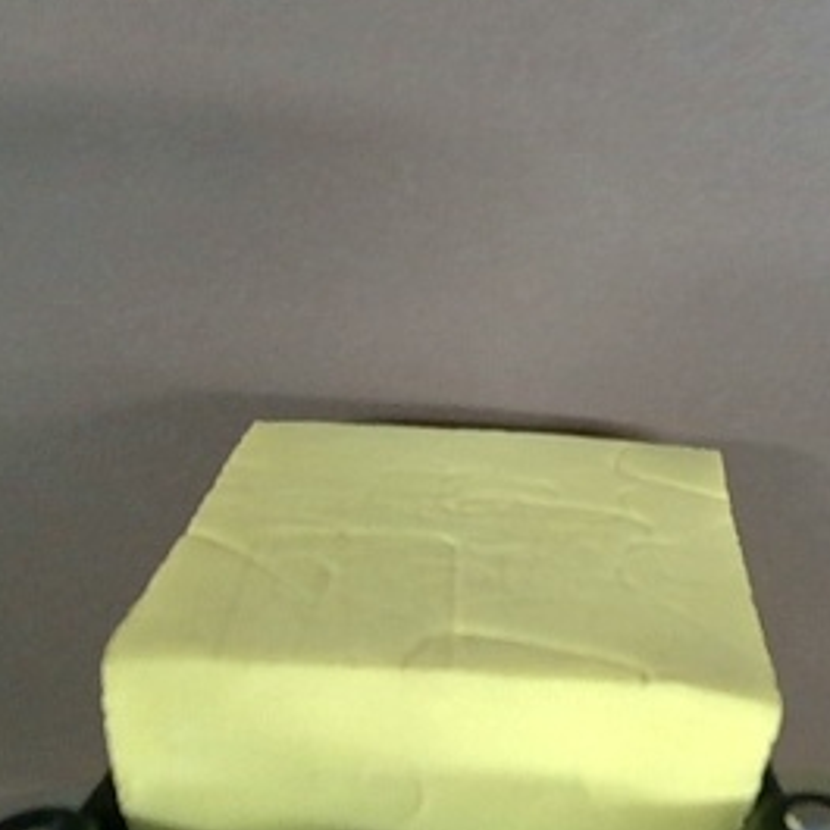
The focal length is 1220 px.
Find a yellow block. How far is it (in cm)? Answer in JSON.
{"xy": [443, 700], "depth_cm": 11.1}
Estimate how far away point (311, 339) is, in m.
0.187
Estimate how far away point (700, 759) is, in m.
0.113
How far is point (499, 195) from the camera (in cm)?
18.1
